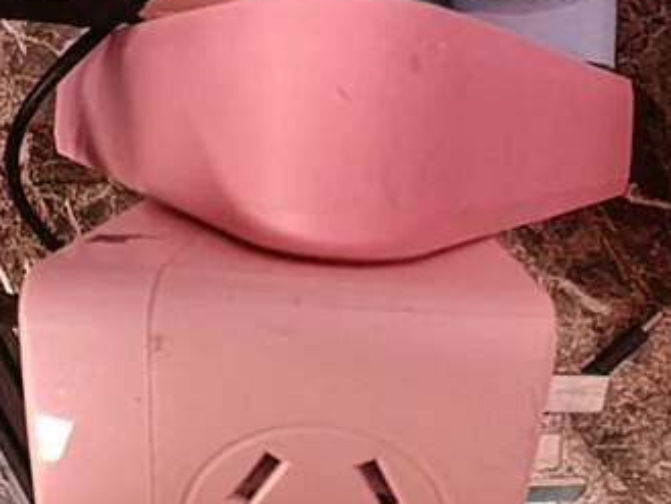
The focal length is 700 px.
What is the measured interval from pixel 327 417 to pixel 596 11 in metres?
0.115

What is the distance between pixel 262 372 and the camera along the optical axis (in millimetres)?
71

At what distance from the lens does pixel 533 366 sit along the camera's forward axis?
0.233ft

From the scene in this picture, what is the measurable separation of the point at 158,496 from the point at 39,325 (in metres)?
0.023

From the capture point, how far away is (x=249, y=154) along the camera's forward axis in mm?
80

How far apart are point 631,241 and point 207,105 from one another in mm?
139

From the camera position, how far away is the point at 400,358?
7.1 centimetres

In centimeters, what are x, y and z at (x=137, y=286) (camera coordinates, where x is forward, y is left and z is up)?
(7.2, 2.1, -0.4)

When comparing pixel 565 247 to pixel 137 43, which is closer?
pixel 137 43

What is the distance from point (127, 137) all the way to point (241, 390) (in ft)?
0.194

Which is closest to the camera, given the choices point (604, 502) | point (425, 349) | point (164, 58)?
point (425, 349)

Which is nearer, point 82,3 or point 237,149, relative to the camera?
point 237,149

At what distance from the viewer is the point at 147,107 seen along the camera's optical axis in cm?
10.4

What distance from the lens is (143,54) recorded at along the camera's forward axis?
105mm

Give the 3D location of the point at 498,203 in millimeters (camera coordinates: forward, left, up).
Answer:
(97, -23, 7)

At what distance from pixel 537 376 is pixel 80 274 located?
50 millimetres

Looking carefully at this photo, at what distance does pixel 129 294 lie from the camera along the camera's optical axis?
71 mm

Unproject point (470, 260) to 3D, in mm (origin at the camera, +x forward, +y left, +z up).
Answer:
(83, -16, -1)

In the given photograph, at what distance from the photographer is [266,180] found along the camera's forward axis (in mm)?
78

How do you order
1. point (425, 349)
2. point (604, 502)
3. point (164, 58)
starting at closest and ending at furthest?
point (425, 349), point (164, 58), point (604, 502)

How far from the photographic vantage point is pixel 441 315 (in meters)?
0.071

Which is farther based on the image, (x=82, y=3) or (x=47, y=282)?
(x=82, y=3)

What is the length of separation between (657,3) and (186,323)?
0.557ft
